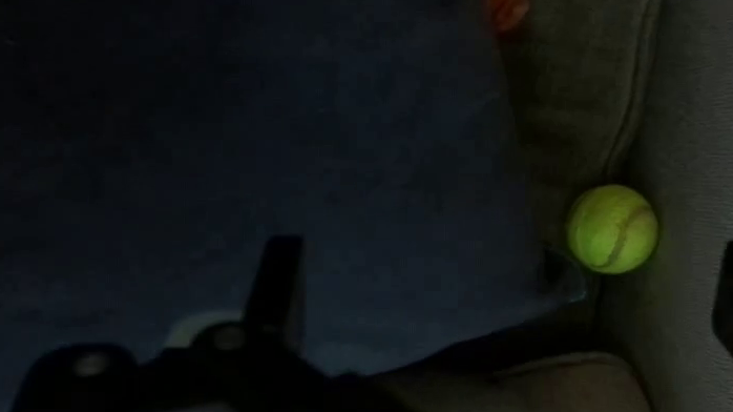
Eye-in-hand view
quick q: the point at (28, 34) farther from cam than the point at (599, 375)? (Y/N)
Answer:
N
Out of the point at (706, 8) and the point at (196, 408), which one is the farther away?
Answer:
point at (706, 8)
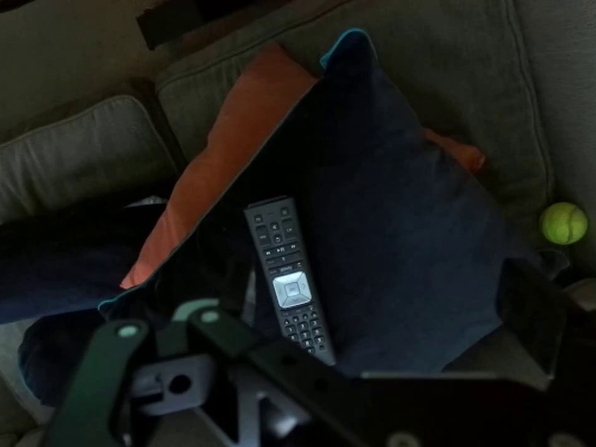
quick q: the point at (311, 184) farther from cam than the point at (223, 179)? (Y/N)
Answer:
N
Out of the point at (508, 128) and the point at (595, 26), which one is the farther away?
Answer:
point at (508, 128)
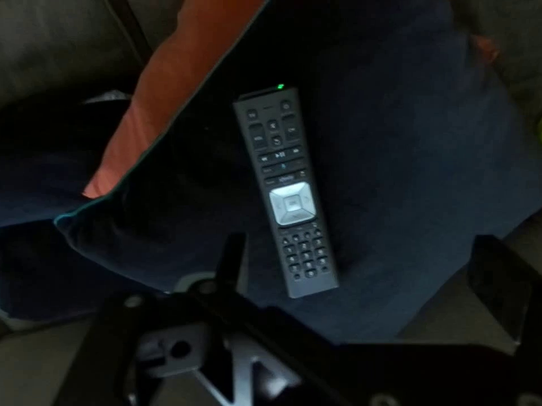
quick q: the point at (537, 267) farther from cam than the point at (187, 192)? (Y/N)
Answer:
Y
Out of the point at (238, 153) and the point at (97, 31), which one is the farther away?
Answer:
point at (97, 31)
